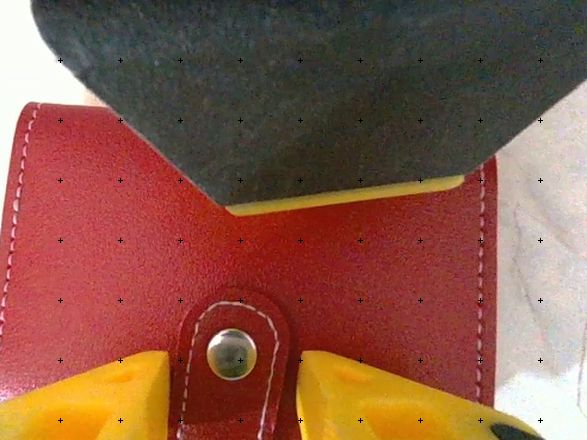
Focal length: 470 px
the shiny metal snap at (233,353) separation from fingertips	0.005 m
